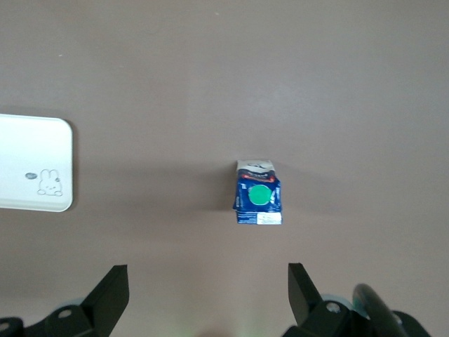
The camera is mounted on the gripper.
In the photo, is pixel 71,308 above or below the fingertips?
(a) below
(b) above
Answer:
a
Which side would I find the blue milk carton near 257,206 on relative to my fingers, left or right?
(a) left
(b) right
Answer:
b
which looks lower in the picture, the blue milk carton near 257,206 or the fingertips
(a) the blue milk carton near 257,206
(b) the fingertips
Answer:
b
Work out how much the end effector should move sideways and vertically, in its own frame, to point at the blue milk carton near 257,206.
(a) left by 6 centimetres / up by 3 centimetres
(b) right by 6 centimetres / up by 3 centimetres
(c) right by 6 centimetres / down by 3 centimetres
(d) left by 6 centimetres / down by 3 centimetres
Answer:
c
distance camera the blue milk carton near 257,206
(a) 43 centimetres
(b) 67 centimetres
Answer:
a
